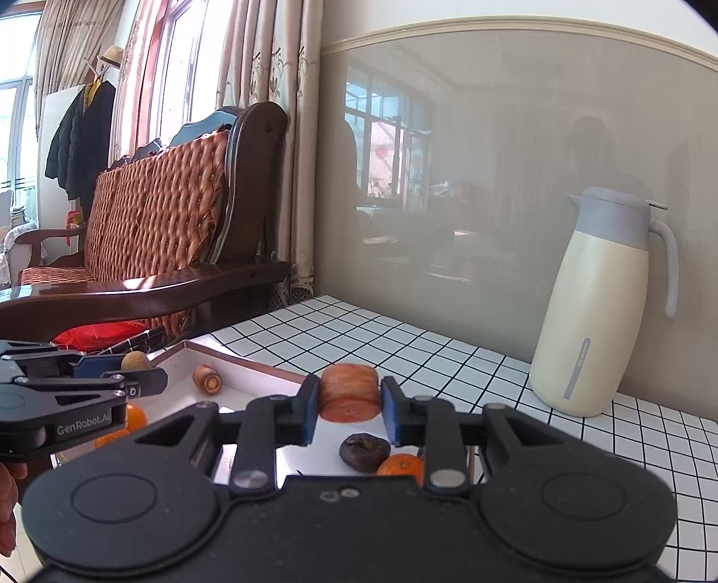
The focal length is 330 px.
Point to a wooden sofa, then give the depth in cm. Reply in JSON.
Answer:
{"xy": [157, 233], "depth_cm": 74.0}

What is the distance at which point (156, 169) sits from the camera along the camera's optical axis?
833 mm

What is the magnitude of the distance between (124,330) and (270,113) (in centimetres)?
58.4

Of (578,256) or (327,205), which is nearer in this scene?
(578,256)

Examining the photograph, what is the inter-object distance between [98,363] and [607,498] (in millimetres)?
257

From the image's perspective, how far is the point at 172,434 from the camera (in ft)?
0.240

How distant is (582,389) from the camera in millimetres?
315

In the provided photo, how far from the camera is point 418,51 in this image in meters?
0.469

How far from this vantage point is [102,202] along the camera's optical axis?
4.122 ft

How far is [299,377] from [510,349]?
35.9 cm

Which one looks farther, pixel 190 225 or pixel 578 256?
pixel 190 225

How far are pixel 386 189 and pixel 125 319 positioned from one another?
49.6 centimetres

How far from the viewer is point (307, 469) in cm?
26.2

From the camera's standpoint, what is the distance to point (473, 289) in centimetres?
52.6

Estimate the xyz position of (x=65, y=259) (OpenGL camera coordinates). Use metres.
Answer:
(-1.702, 0.269, -1.439)

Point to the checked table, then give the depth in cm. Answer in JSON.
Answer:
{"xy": [404, 340], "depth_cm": 51.8}

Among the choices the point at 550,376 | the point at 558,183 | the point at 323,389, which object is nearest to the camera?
the point at 323,389

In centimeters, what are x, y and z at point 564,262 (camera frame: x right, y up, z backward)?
(25.7, 5.1, -34.3)

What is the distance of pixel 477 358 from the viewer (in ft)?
1.540
